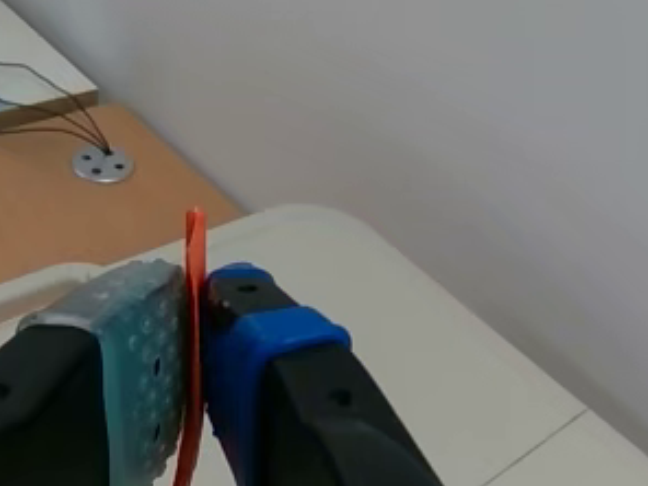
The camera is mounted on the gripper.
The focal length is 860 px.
(1) between pixel (134, 410) and pixel (353, 469) which is further from camera
Reply in plain English.
Solution: Measured from the camera, the farther of pixel (134, 410) and pixel (353, 469) is pixel (134, 410).
(2) Estimate the distance between the camera and pixel (607, 143). No need to be exact. Reply in plain English.
Solution: By my estimate, pixel (607, 143) is 27 in from the camera.
(3) Work out how far pixel (152, 99) is from the camera's viewpoint. No need to be exact. Reply in plain English.
Solution: The photo places pixel (152, 99) at a depth of 43 in.
(4) How far off is pixel (290, 364) from whoever took this picture? No need to be exact. Reply in plain English.
Solution: The distance from the camera to pixel (290, 364) is 4 in.
(5) What's the z-distance of pixel (114, 294) from the camera? No need to be exact. Reply in plain English.
Solution: Pixel (114, 294) has a depth from the camera of 4 in.
(6) What's the depth to pixel (9, 246)? No need to be exact. Reply in plain English.
Solution: By my estimate, pixel (9, 246) is 35 in from the camera.
